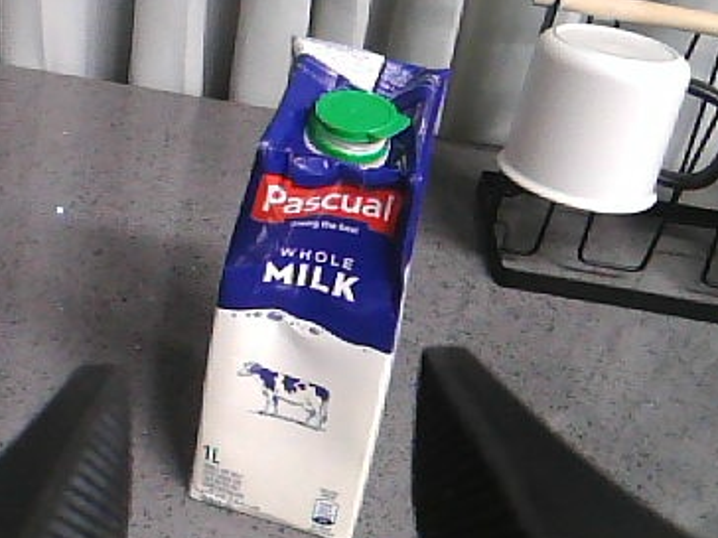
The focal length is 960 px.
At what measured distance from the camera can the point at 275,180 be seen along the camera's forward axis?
1.133 feet

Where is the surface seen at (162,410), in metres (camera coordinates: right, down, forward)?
(-0.097, 0.070, 0.483)

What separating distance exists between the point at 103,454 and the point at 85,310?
44.7 cm

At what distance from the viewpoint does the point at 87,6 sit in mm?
752

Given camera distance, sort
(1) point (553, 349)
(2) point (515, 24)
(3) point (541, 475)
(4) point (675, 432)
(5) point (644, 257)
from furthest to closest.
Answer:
1. (2) point (515, 24)
2. (5) point (644, 257)
3. (1) point (553, 349)
4. (4) point (675, 432)
5. (3) point (541, 475)

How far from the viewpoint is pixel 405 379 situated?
0.538 m

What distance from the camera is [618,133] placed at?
1.793 feet

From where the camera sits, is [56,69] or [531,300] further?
[56,69]

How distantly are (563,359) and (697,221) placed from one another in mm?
220

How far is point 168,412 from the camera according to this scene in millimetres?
482

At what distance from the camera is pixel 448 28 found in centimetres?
75.2

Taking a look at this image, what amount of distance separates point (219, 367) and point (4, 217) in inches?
10.39

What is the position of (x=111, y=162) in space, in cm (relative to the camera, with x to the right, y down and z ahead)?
(-17.4, -7.4, 66.6)

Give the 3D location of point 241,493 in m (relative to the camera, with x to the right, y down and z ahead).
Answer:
(-0.052, 0.097, 0.433)

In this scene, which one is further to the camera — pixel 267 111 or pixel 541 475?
pixel 267 111

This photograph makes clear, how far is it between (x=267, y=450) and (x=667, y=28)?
366 mm

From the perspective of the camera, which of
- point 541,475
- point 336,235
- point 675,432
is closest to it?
point 541,475

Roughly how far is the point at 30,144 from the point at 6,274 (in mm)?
154

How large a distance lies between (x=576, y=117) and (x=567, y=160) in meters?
0.027

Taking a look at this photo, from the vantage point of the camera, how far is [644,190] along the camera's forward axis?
0.575 m

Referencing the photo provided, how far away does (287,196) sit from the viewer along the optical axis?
348 millimetres

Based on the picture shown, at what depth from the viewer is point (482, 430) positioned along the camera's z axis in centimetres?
9.8
